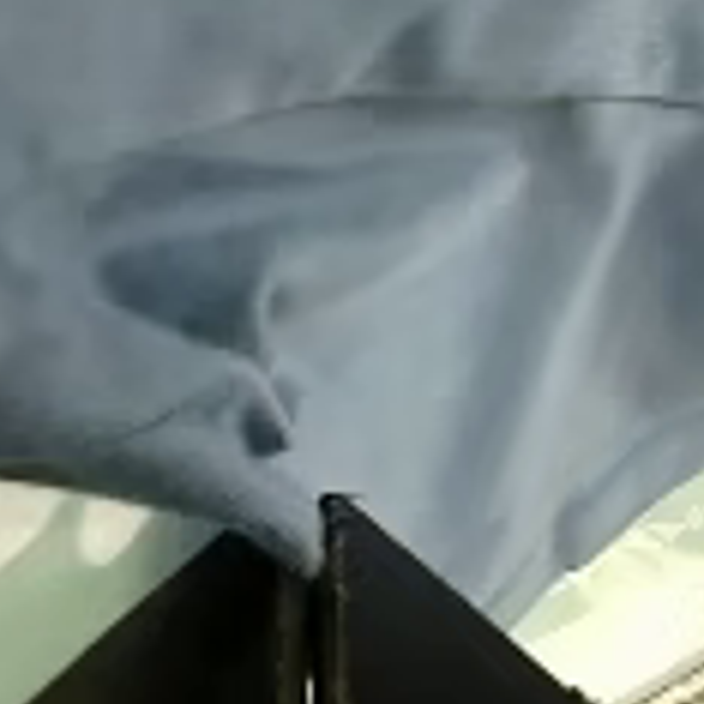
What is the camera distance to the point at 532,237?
22.5cm

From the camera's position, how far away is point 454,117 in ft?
0.658

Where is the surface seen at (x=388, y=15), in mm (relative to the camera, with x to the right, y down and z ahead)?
(4, -42, 177)

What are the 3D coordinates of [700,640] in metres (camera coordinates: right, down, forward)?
(0.096, 0.080, 0.402)

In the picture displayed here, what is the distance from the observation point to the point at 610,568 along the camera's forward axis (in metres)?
0.329

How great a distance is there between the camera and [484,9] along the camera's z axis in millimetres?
185

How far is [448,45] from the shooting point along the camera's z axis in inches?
7.33

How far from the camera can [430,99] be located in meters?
0.197

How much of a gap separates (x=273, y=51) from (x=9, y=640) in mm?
87

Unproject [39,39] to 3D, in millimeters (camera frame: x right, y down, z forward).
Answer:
(-32, -32, 146)

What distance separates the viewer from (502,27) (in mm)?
190

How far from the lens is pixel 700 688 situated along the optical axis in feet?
1.396

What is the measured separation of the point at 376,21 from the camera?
177mm
